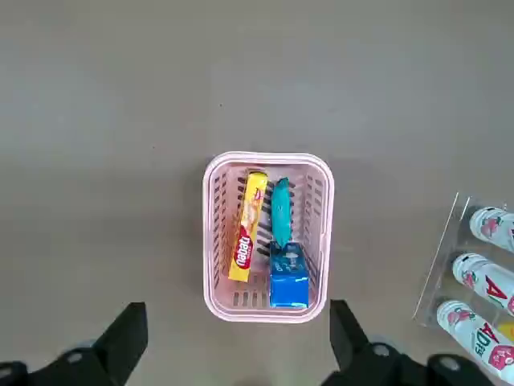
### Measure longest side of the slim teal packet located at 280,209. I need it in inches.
5.0 inches

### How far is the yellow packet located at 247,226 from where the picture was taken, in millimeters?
542 millimeters

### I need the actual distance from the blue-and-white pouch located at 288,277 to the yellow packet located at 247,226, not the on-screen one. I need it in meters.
0.116 meters

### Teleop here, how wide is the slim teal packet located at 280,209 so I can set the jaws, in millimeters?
38 millimeters

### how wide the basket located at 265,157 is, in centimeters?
19.9 centimeters

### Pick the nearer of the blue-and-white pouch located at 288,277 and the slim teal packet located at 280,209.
the blue-and-white pouch

